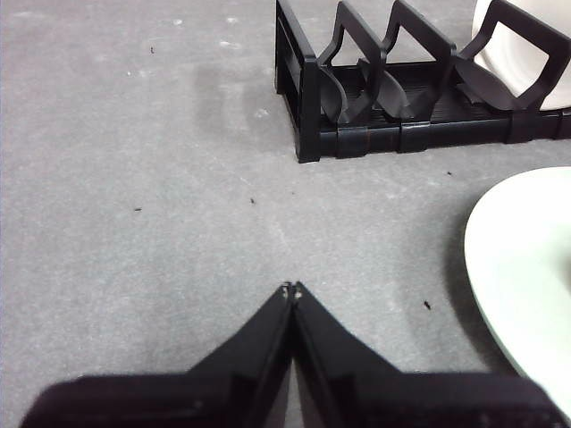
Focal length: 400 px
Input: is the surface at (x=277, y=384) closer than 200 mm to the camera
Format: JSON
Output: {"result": true}
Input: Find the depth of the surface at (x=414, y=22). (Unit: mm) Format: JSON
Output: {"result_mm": 320}
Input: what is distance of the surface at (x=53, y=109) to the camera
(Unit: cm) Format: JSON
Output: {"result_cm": 34.3}
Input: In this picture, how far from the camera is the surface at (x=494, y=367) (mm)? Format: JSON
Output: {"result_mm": 192}
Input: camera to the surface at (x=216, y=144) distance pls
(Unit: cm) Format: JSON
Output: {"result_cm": 31.5}
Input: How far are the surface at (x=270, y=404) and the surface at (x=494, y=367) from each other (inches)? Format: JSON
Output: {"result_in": 5.9}
